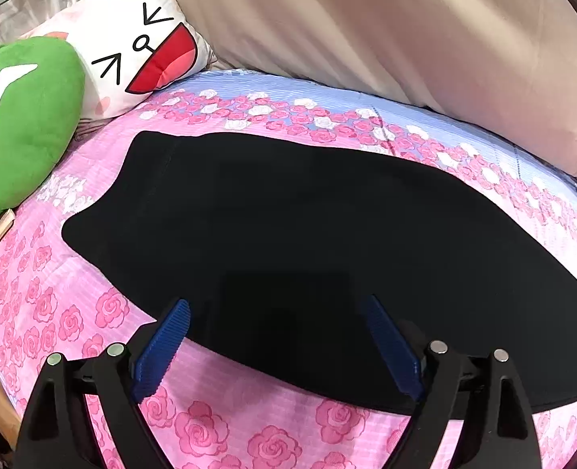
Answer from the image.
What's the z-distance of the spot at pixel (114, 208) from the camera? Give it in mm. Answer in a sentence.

The camera is 196 mm from the spot at pixel (114, 208).

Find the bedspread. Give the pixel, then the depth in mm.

(205, 421), 115 mm

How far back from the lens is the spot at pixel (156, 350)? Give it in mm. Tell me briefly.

Roughly 76 mm.

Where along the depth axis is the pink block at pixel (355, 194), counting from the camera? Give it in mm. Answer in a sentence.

No pink block in view, so I can't say.

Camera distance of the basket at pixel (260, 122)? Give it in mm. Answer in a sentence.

I can't see the basket here.

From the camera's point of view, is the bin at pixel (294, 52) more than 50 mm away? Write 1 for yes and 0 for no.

The camera can't see the bin from here.

